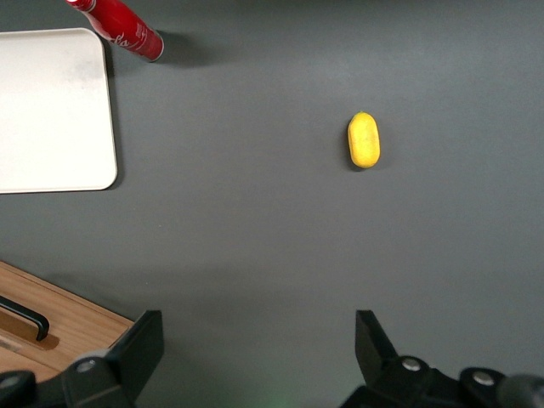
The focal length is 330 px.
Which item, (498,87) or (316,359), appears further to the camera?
(316,359)

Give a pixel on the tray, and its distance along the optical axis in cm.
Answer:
(53, 110), 55.5 cm

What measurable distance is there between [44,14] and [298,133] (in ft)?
1.509

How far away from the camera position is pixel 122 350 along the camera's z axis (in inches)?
4.27

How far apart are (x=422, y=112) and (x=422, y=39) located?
11.5 centimetres

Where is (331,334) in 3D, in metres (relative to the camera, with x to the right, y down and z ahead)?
(0.101, 0.239, 0.599)

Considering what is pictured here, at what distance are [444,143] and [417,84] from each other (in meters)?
0.106

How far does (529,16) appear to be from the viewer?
1.680ft

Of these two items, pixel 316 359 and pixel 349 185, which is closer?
pixel 349 185

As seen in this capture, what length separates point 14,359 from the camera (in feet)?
1.450

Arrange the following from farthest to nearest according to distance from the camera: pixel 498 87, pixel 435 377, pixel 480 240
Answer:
pixel 480 240 → pixel 498 87 → pixel 435 377

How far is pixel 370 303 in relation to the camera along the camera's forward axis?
588 mm

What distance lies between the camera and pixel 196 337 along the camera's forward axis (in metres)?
0.608

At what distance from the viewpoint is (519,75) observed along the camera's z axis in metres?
0.525

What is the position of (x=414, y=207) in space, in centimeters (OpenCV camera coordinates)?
(23.8, 0.6, 56.1)

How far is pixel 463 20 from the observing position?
51.5cm

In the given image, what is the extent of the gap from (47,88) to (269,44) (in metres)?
0.382

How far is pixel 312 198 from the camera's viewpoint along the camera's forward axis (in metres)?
0.564
